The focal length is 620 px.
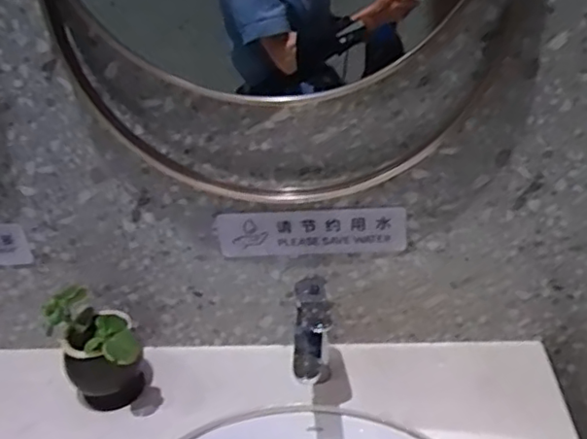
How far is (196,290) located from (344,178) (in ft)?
1.048

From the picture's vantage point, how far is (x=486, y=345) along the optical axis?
1033 mm

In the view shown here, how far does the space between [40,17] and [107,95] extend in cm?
12.8

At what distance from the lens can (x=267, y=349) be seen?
3.520 feet

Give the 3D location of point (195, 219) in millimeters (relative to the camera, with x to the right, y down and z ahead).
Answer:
(-151, -1, 960)

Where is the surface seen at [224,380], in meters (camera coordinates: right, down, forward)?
(-0.114, 0.267, 1.035)

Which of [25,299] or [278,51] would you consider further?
[278,51]

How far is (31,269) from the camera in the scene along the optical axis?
1030 mm

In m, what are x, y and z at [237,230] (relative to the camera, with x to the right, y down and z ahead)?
(-0.087, 0.017, 0.967)

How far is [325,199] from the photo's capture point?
0.923 m

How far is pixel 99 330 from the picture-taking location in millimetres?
932

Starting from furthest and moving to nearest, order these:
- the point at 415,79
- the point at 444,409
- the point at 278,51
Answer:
the point at 278,51 → the point at 444,409 → the point at 415,79

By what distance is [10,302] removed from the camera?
106.6cm

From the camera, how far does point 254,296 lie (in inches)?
40.85

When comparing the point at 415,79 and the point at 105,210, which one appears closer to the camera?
the point at 415,79

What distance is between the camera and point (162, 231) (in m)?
0.981

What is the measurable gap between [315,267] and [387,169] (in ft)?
0.689

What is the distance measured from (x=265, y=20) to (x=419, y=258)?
0.692 m

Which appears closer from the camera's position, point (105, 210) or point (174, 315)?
point (105, 210)

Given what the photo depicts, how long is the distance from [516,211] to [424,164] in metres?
0.160

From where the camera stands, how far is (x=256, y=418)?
97.8 cm

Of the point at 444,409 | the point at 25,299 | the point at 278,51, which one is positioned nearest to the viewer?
the point at 444,409

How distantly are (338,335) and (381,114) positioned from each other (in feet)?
1.329
